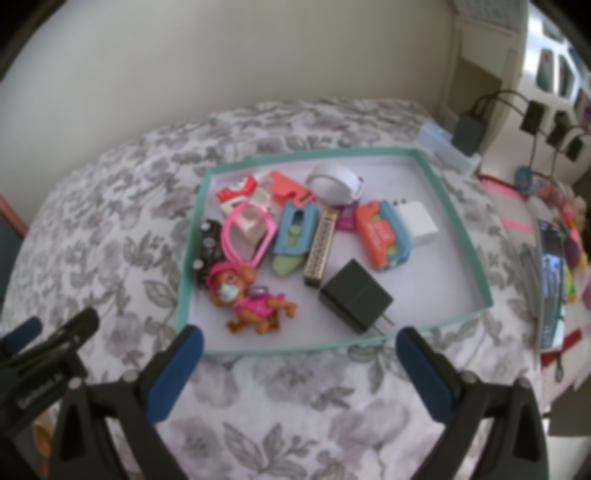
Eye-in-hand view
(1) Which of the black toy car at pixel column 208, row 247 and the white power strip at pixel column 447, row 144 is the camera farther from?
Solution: The white power strip
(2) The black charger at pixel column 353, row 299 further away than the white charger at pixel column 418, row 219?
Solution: No
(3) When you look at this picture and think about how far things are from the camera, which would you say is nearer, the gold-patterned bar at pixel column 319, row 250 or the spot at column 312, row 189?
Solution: The gold-patterned bar at pixel column 319, row 250
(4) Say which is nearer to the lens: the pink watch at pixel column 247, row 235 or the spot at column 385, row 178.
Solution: The pink watch at pixel column 247, row 235
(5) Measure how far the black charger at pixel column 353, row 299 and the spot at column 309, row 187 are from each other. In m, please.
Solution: ~0.138 m
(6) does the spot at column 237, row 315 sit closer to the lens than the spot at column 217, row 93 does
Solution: Yes
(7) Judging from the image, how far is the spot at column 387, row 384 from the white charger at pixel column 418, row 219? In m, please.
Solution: ~0.160 m
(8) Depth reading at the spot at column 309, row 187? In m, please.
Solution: ~0.257 m
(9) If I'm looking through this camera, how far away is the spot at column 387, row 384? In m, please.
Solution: ~0.157 m
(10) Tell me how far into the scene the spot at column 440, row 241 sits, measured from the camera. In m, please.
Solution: ~0.225 m
